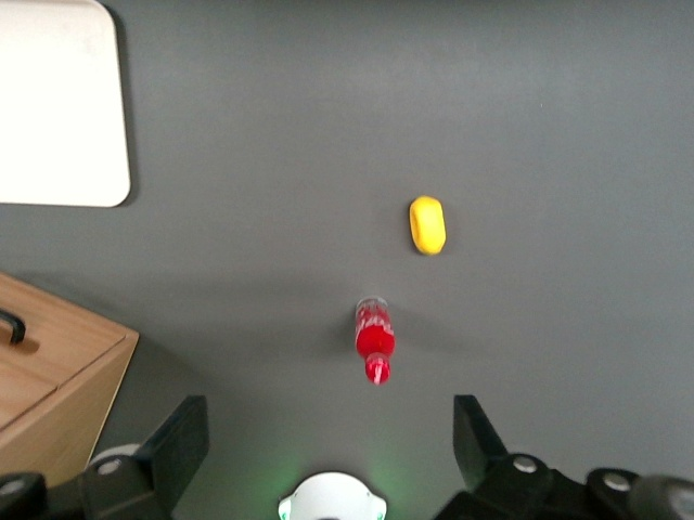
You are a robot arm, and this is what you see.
Q1. how far ahead along the gripper direction is the small red plastic coke bottle
[cm]
A1. about 34.7 centimetres

Q2. Does reaching the small red plastic coke bottle mean moving the hand left or right?
A2. right

